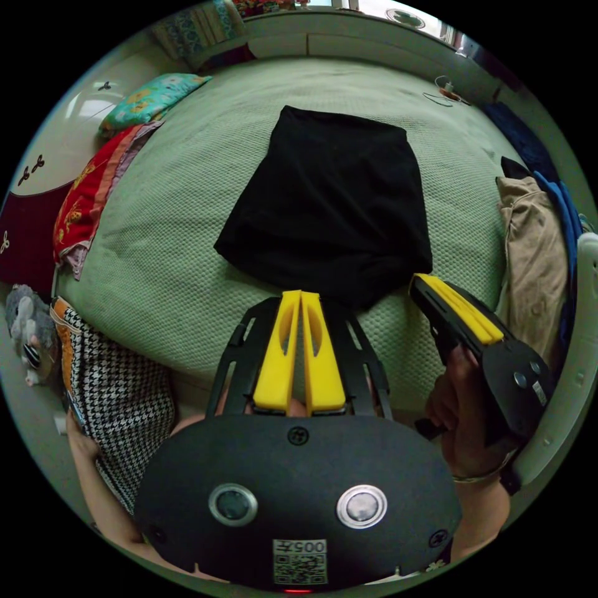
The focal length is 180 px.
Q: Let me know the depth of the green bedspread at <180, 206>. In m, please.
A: I'd say 0.255 m.
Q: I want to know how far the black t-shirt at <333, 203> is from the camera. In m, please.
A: 0.216 m.
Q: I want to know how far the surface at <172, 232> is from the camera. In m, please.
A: About 0.257 m from the camera.
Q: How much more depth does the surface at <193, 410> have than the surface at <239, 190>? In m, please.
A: The surface at <193, 410> is farther by 0.470 m.
